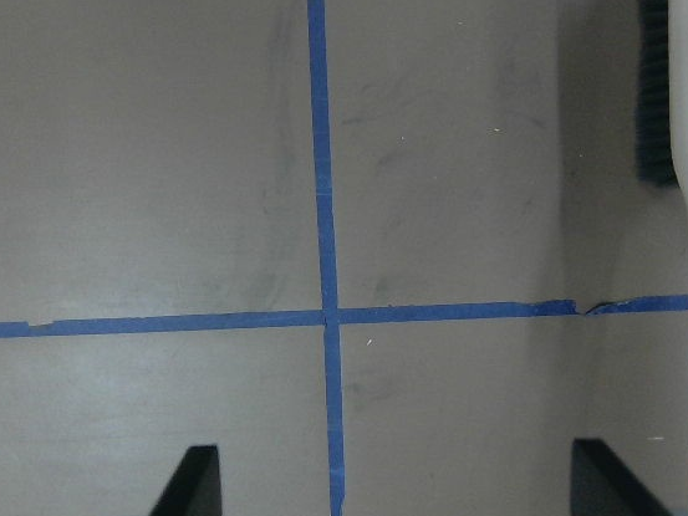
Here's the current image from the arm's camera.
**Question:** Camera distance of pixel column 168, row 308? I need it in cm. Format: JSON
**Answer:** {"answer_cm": 36.4}

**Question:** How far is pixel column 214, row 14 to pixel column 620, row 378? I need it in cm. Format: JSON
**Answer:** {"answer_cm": 33.7}

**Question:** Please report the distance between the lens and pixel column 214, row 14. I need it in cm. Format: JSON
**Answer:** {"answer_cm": 33.7}

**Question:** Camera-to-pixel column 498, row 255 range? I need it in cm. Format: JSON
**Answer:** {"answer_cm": 35.8}

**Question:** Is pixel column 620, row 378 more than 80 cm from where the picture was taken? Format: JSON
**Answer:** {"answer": false}

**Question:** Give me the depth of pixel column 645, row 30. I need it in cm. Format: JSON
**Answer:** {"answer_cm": 33.6}

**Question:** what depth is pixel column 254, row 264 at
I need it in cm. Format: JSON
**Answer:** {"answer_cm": 35.9}

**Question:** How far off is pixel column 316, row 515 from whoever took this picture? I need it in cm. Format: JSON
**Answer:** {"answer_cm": 38.4}

